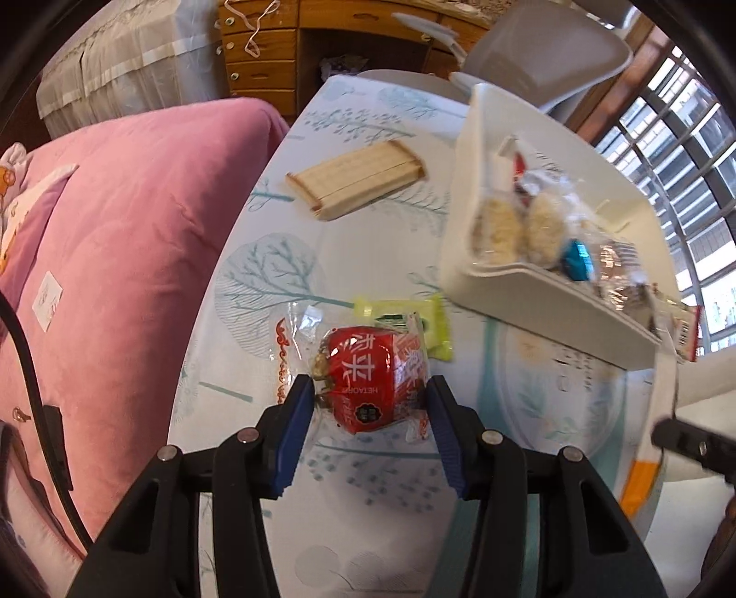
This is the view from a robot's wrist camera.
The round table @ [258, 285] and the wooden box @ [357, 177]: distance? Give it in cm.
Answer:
12.7 centimeters
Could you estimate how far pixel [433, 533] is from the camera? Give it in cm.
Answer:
16.2 centimeters
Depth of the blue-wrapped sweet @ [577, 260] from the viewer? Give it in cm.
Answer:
19.2 centimeters
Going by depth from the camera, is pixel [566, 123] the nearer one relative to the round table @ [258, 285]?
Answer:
nope
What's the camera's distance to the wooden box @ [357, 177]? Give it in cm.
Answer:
23.2 centimeters
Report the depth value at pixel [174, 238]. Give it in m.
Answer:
0.357 meters
